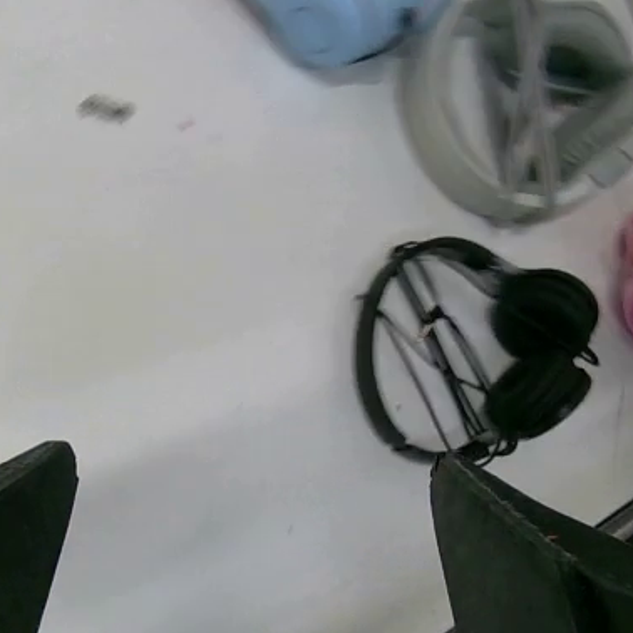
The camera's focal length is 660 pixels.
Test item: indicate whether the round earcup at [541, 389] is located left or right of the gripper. I'd say right.
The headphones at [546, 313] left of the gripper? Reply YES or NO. NO.
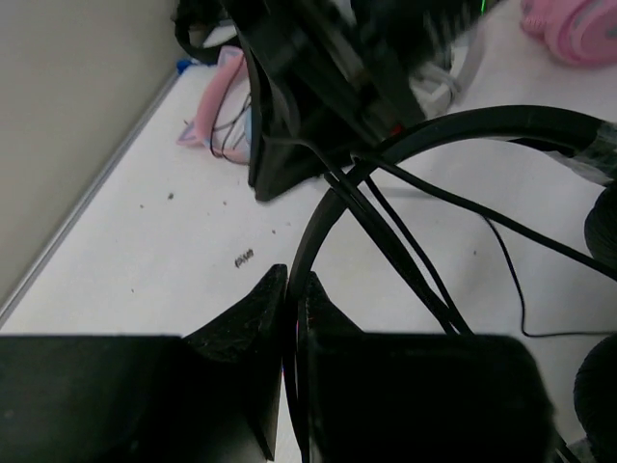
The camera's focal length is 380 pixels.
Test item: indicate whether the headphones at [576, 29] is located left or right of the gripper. I'd say right.
